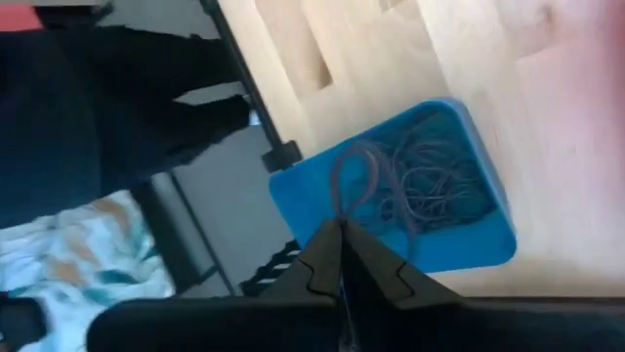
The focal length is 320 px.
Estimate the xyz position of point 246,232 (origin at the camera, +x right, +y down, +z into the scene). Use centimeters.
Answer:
(-38.4, 31.2, 182.0)

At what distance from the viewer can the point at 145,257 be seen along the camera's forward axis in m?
1.96

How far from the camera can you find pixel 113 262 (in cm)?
182.7

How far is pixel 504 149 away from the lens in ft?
0.82

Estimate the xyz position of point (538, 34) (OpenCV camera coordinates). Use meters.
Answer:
(0.152, -0.096, 0.211)

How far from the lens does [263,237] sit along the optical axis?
5.753ft

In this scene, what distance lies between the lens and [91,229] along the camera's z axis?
179.3cm

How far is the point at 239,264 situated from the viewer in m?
1.98

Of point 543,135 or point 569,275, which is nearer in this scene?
point 543,135

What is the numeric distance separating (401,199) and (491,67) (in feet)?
0.45

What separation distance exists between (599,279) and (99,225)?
7.105ft

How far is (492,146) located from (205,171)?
67.80 inches

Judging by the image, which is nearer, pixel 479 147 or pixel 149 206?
pixel 479 147

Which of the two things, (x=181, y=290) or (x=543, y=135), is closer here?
(x=543, y=135)

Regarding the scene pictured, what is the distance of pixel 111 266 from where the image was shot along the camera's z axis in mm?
1813

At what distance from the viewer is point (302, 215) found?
324mm

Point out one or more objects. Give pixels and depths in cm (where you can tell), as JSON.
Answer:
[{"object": "blue basket", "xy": [492, 240], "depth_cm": 24.0}, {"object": "dark rubber band", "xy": [353, 181]}]

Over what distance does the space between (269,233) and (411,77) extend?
60.30 inches
